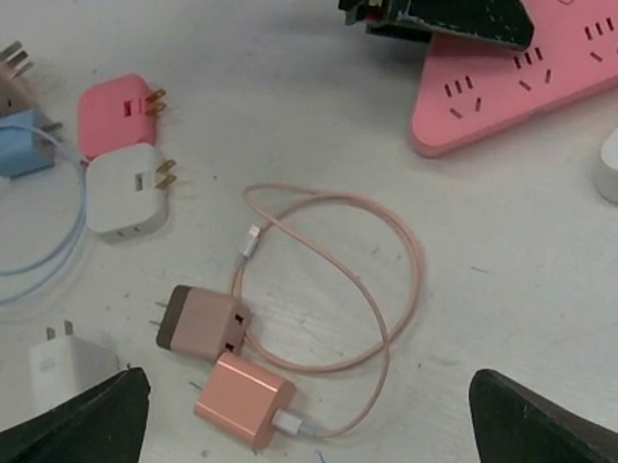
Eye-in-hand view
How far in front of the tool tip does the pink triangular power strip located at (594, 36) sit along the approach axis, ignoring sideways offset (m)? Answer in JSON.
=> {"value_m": 0.25}
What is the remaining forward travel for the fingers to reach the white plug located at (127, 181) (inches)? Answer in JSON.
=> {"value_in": 10}
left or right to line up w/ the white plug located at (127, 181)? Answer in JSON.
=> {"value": "left"}
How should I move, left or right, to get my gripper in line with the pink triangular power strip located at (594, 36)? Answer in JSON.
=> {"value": "right"}
